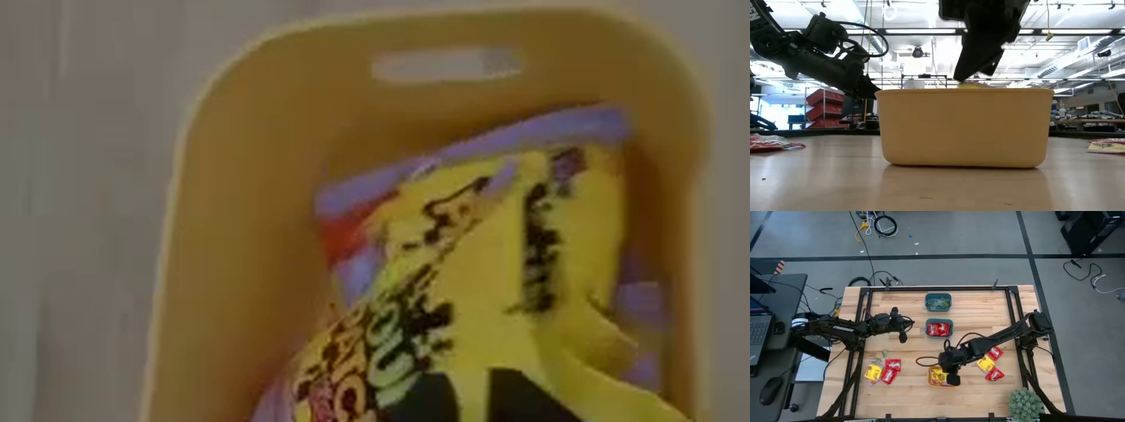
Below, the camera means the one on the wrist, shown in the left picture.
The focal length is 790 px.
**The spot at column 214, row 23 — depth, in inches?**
9.6 inches

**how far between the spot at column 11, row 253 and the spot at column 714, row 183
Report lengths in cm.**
20.6 centimeters

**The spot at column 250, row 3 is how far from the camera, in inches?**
9.5 inches

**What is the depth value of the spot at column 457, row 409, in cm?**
9.0 centimeters

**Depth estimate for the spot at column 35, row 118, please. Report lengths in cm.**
25.8 centimeters

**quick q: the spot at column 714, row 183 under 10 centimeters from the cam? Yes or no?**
No

